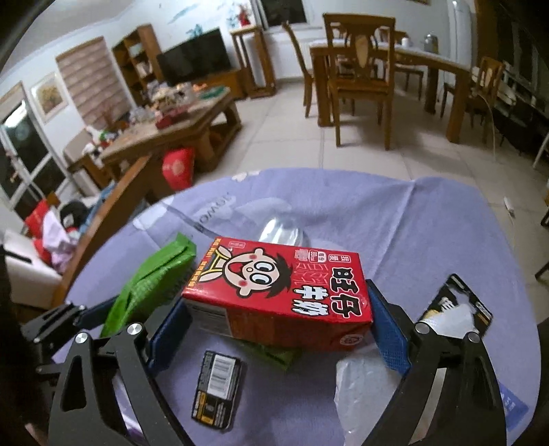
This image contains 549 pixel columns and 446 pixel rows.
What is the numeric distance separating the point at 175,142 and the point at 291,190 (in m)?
1.415

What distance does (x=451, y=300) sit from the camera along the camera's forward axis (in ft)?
0.366

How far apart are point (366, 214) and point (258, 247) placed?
107 mm

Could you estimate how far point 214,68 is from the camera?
2.302m

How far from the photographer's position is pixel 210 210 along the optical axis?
208 millimetres

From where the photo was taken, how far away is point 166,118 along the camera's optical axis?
1.288 meters

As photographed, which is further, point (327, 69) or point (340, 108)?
point (340, 108)

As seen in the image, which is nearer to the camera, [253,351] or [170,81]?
[253,351]

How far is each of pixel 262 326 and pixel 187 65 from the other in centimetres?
357.3

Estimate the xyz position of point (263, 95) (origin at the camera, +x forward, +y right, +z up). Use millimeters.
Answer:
(2494, -176, 1839)

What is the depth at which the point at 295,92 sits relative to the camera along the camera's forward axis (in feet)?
7.940

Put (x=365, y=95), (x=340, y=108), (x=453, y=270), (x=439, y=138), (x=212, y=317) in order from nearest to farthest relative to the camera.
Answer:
(x=212, y=317) < (x=453, y=270) < (x=365, y=95) < (x=439, y=138) < (x=340, y=108)

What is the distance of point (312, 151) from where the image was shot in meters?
1.474

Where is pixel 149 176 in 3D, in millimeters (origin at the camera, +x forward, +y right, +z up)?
(710, -498, 211)

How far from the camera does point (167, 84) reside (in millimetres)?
2517

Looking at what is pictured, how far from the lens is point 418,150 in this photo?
4.292ft

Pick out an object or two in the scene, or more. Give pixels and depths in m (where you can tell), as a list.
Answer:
- black-and-white wrapper [456, 309]
- black barcode wrapper [216, 388]
- clear plastic bag [367, 388]
- red milk carton [281, 292]: 0.089 m

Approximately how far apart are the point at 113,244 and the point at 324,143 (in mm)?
1583
